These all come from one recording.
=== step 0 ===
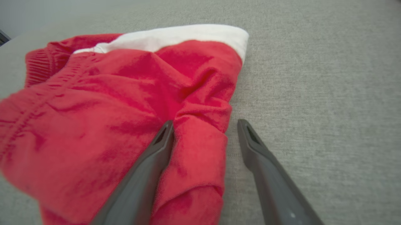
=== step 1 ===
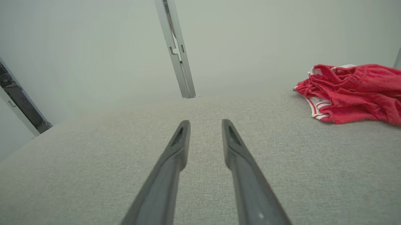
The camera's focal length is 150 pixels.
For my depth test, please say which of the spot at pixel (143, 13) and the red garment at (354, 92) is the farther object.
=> the spot at pixel (143, 13)
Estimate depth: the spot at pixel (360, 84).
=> approx. 249 millimeters
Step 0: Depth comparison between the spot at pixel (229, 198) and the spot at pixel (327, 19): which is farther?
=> the spot at pixel (327, 19)
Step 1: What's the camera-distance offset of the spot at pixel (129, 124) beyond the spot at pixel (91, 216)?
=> approx. 194 millimeters
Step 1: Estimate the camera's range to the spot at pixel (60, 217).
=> approx. 220 millimeters
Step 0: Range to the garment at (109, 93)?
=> approx. 96 millimeters
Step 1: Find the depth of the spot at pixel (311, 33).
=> approx. 629 millimeters
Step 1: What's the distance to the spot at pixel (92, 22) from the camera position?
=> approx. 686 millimeters
